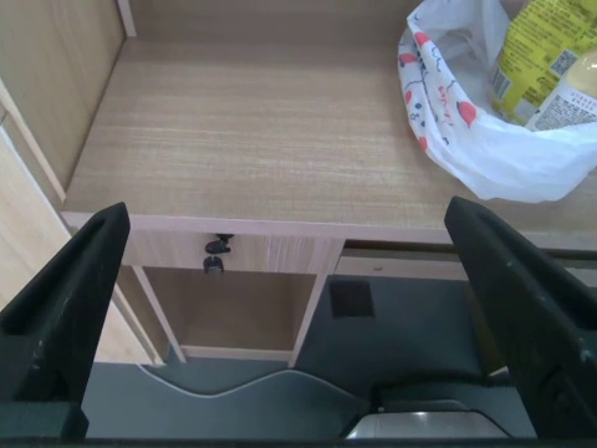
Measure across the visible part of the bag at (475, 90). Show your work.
Actual span ≈ 24.6 cm
Edges: (408, 25), (575, 186)
Span in the image = √((575 − 408)² + (186 − 25)²) = 232 px
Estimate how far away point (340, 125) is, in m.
0.488
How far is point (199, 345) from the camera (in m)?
0.904
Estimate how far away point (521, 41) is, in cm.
45.6
